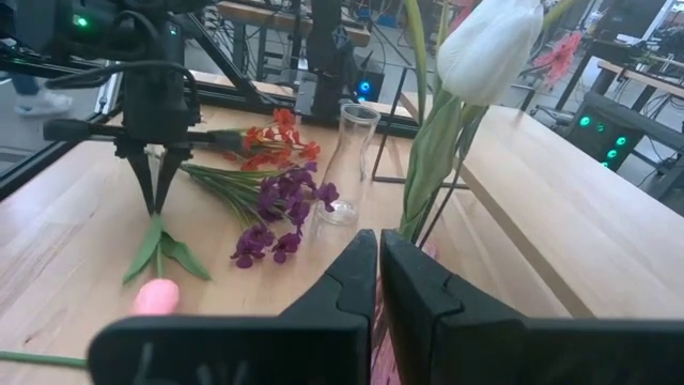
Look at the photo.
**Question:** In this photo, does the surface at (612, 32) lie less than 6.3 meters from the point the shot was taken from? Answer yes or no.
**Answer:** Yes.

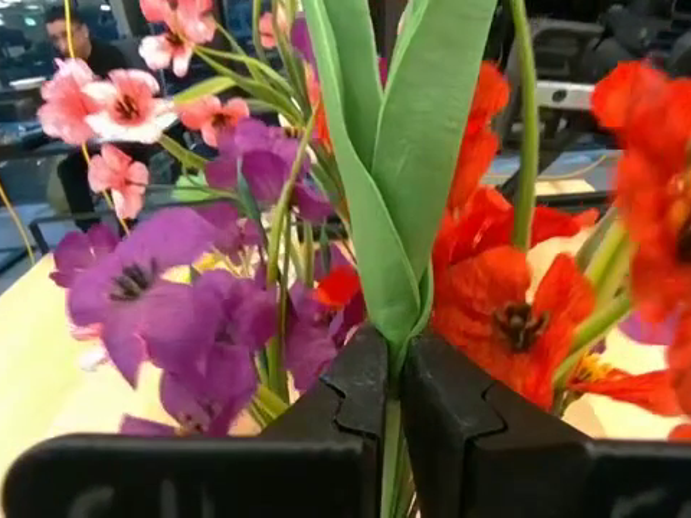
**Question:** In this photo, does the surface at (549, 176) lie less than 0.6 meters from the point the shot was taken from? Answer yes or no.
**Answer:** No.

